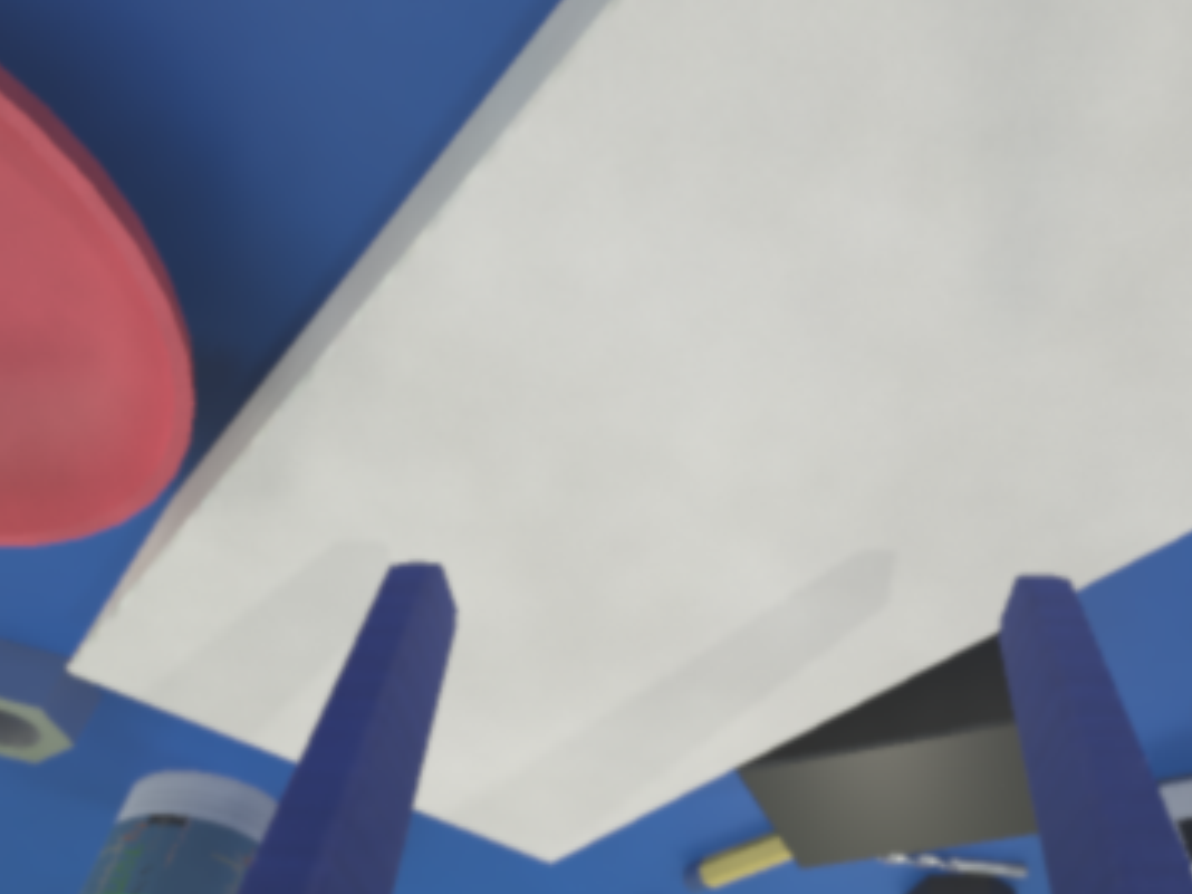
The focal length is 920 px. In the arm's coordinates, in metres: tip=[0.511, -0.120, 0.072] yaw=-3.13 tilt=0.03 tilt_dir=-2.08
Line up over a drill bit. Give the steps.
Drill bit: at (962, 865)
Going straight down, the gripper lands at: (727, 491)
Error right in the picture ≈ 0.090 m
Error up in the picture ≈ -0.230 m
Picture right, in the arm's axes = (cos(yaw), sin(yaw)) = (cos(-3.13), sin(-3.13)) = (-1.000, -0.012)
Picture up, in the arm's axes = (-sin(yaw), cos(yaw)) = (0.012, -1.000)
Move = error right * picture right + error up * picture up = 0.090 * (-1.000, -0.012) + (-0.230) * (0.012, -1.000) = (-0.093, 0.229) m
New position = tip + move = (0.511, -0.120) + (-0.093, 0.229) = (0.418, 0.109) m
Length of the move = sqrt((-0.093)^2 + 0.229^2) = 0.247 m
Lined up before the move (within 0.02 m)? 0.247 >= 0.02, so no
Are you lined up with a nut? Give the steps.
Nut: at (15, 688)
Going straight down, the gripper lands at: (727, 491)
Error right in the picture ≈ -0.189 m
Error up in the picture ≈ -0.109 m
Picture right, in the arm's axes = (cos(yaw), sin(yaw)) = (cos(-3.13), sin(-3.13)) = (-1.000, -0.012)
Picture up, in the arm's axes = (-sin(yaw), cos(yaw)) = (0.012, -1.000)
Move = error right * picture right + error up * picture up = -0.189 * (-1.000, -0.012) + (-0.109) * (0.012, -1.000) = (0.188, 0.111) m
New position = tip + move = (0.511, -0.120) + (0.188, 0.111) = (0.699, -0.009) m
Length of the move = sqrt(0.188^2 + 0.111^2) = 0.218 m
Lined up (within 0.02 m)? 0.218 >= 0.02, so no
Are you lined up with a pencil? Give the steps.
Pencil: at (734, 862)
Going straight down, the gripper lands at: (727, 491)
Error right in the picture ≈ 0.005 m
Error up in the picture ≈ -0.221 m
Picture right, in the arm's axes = (cos(yaw), sin(yaw)) = (cos(-3.13), sin(-3.13)) = (-1.000, -0.012)
Picture up, in the arm's axes = (-sin(yaw), cos(yaw)) = (0.012, -1.000)
Move = error right * picture right + error up * picture up = 0.005 * (-1.000, -0.012) + (-0.221) * (0.012, -1.000) = (-0.008, 0.221) m
New position = tip + move = (0.511, -0.120) + (-0.008, 0.221) = (0.503, 0.101) m
Length of the move = sqrt((-0.008)^2 + 0.221^2) = 0.221 m
Lined up (within 0.02 m)? 0.221 >= 0.02, so no
